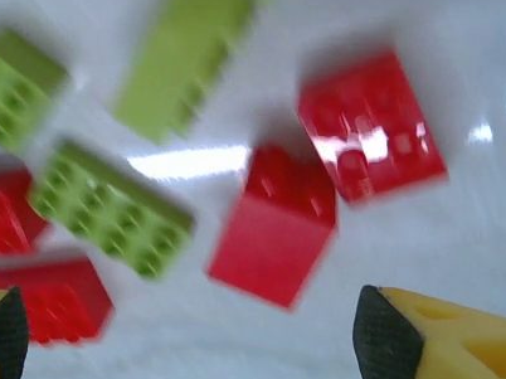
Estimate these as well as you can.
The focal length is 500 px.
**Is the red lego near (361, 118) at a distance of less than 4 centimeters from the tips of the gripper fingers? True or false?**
False

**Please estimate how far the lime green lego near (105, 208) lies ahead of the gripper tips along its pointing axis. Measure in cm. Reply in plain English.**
Roughly 9.2 centimeters ahead of the tips.

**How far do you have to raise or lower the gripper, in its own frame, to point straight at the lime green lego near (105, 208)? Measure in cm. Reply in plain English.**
It's 4.2 centimeters down in the gripper's frame.

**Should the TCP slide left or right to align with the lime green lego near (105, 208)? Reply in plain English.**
For the lime green lego near (105, 208), it's left.

